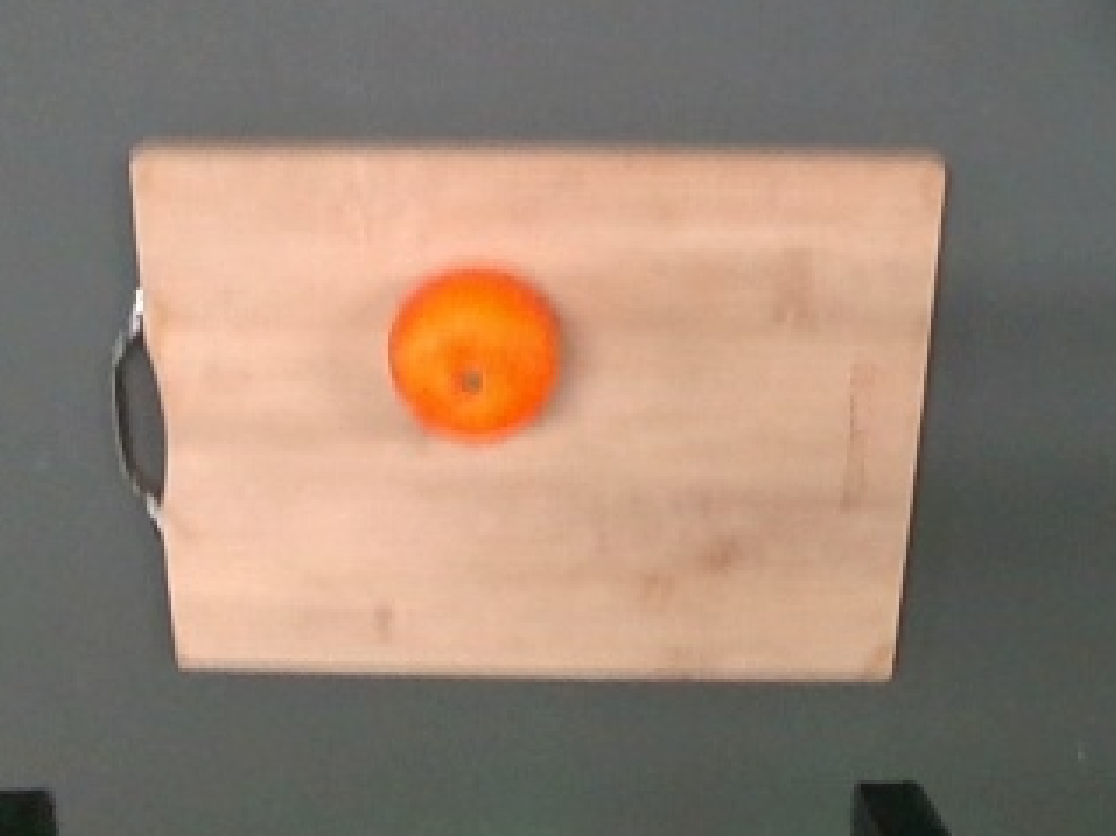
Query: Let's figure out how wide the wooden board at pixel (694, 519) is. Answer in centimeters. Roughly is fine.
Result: I'd say 32 cm.
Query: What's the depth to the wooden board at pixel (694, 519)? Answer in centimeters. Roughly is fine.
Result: Somewhere near 60 cm.
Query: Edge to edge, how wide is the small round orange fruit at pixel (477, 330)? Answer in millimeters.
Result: That'd be about 65 mm.
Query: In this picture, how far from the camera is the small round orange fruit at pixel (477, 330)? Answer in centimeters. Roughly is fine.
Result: I'd estimate 52 cm.
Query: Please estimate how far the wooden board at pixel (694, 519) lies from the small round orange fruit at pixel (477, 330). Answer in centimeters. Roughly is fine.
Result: They're about 15 cm apart.
